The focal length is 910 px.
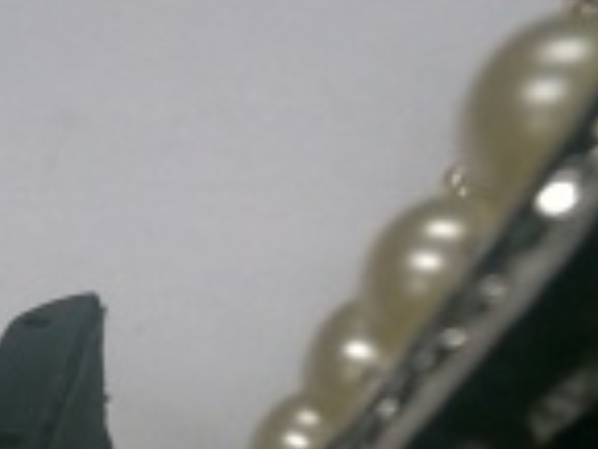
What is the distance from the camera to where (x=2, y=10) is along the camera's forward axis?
261mm

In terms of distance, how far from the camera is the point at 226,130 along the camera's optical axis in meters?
0.210

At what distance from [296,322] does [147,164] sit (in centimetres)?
5.9

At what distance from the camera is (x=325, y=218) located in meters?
0.186

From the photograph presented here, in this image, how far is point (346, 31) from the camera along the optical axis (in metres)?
0.237

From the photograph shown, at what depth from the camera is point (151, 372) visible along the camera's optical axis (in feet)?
0.522

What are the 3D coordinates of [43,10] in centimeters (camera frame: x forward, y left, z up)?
(25.9, 7.4, 6.1)

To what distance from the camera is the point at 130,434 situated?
0.149 m

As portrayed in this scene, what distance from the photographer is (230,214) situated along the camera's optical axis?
0.620ft

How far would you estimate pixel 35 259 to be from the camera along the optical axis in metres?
0.183

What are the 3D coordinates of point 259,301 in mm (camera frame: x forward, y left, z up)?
(170, 8, -15)

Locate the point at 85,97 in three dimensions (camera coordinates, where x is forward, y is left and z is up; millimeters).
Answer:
(225, 54, 31)

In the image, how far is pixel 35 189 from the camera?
0.656ft
